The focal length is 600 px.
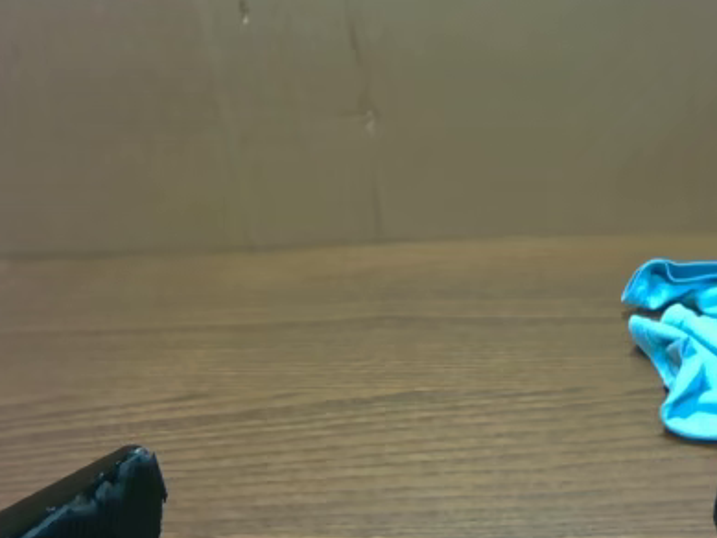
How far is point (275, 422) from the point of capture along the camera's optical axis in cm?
40.8

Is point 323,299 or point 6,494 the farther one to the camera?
point 323,299

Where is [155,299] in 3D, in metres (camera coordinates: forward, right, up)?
(0.601, -0.190, -0.029)

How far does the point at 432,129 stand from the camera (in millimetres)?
582

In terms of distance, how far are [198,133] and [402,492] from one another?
0.44 metres

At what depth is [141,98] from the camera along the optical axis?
24.70 inches

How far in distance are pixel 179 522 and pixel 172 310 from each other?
264mm

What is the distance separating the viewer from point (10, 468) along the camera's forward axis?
408 millimetres

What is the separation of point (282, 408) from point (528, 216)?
12.86 inches

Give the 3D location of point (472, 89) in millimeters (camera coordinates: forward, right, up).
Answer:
(557, 110, 171)

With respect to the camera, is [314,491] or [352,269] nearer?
[314,491]

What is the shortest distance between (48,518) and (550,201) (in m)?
0.57

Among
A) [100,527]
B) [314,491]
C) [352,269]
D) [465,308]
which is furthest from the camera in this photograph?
[352,269]

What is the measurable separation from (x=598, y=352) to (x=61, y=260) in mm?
604

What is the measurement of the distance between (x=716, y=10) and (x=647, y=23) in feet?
0.19

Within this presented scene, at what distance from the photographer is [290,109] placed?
60.3cm

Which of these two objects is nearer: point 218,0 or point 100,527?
point 100,527

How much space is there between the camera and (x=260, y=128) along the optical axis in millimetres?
617

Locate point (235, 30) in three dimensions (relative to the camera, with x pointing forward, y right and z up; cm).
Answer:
(57.7, -11.3, 22.5)

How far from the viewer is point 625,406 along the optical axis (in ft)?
1.19

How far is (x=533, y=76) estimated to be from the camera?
0.54 meters

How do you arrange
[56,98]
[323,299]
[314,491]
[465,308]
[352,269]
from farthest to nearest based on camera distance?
[56,98]
[352,269]
[323,299]
[465,308]
[314,491]

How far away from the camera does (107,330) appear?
56.1cm
